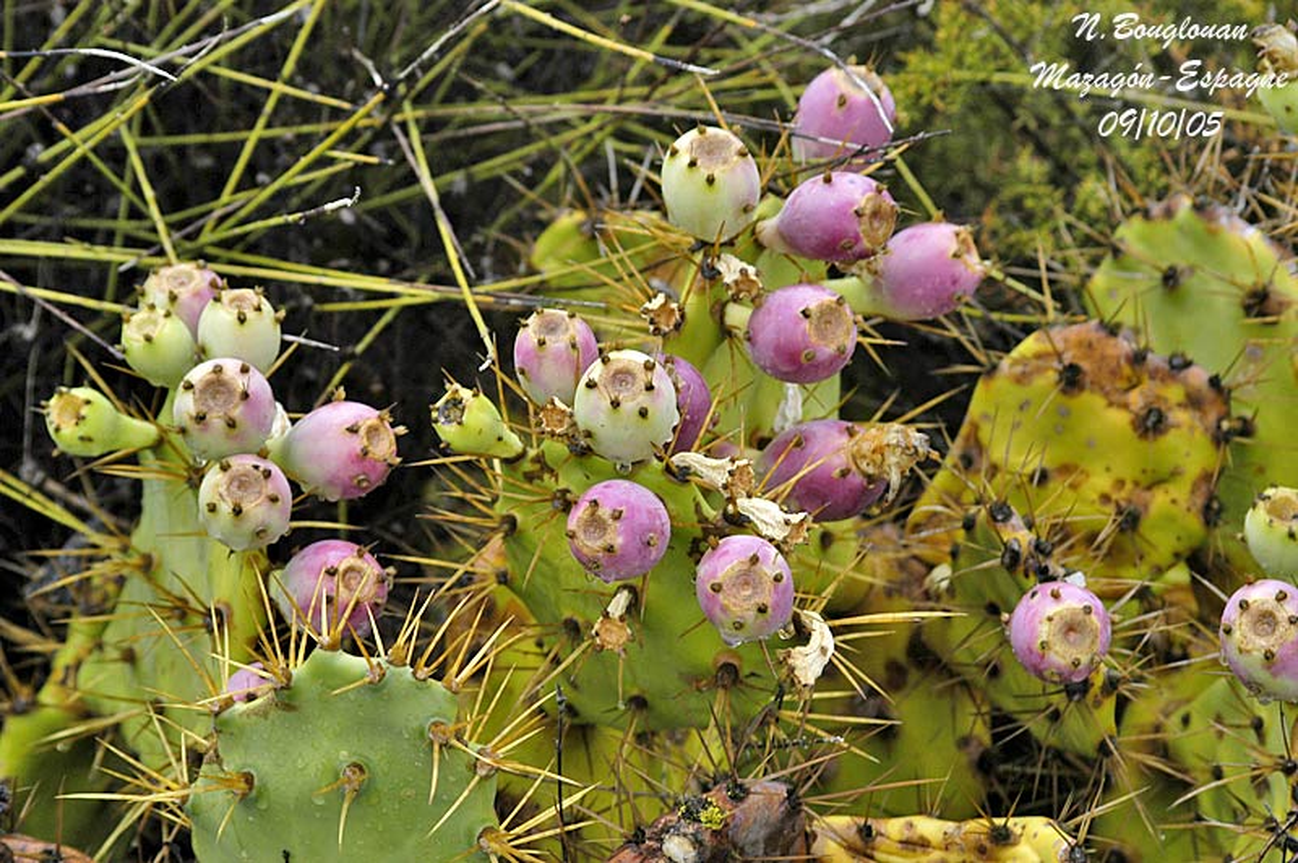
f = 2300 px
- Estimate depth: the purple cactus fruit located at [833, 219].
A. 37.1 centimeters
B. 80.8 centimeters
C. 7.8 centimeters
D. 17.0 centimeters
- B
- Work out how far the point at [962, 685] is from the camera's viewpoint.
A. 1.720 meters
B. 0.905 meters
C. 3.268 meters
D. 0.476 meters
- B
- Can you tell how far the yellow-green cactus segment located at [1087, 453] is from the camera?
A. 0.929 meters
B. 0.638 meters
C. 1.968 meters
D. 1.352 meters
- A
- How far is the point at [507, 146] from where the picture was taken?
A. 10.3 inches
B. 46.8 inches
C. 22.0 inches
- B
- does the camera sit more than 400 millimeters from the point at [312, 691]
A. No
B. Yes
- B
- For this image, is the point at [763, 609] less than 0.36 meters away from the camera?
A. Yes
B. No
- B
